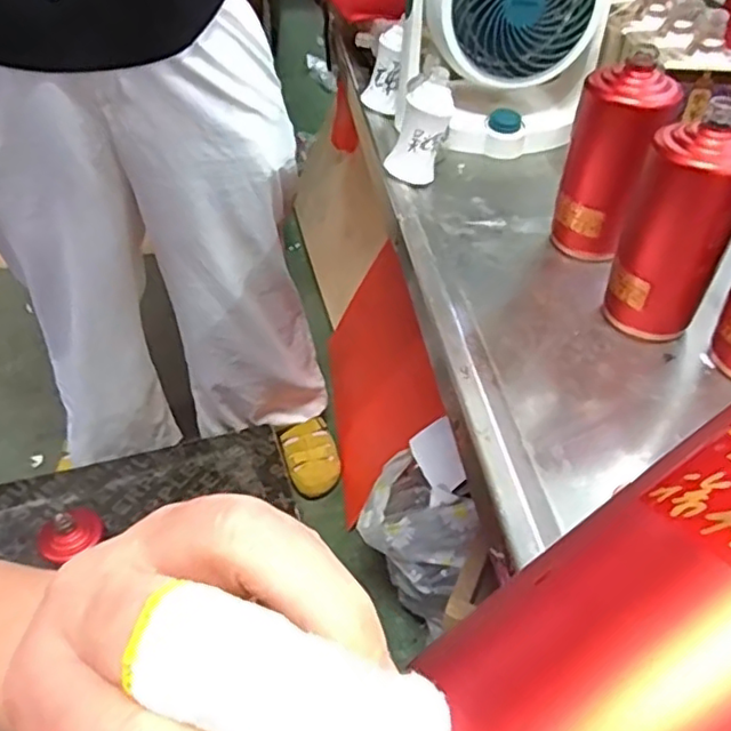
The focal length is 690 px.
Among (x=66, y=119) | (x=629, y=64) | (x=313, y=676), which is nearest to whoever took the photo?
(x=313, y=676)

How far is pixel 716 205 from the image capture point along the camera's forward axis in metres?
0.523

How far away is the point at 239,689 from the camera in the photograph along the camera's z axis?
0.121m

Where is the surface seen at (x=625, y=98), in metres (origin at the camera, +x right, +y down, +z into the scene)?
(0.225, -0.230, 0.593)

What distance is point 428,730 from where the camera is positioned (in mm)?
128

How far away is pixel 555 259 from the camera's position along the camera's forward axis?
69.2 centimetres

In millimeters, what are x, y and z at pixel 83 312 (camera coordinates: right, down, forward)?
(-385, -73, 938)

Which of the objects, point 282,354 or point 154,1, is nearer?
point 154,1

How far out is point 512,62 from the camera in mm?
806

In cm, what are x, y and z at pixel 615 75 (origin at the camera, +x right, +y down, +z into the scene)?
(21.8, -25.3, 59.9)

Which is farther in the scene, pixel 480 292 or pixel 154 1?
pixel 154 1

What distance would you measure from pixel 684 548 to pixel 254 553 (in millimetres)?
92

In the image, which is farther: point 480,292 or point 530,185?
point 530,185

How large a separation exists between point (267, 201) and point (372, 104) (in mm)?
196

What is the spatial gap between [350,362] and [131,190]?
689 mm

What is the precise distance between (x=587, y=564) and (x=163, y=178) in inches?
30.35

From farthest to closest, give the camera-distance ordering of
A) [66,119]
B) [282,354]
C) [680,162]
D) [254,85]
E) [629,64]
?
[282,354] → [254,85] → [66,119] → [629,64] → [680,162]

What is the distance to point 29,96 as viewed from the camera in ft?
2.337

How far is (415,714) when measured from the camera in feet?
0.422

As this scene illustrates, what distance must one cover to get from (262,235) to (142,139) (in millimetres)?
207

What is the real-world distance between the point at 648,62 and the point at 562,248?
0.611 feet

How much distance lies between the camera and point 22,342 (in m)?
1.546

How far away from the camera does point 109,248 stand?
34.70 inches
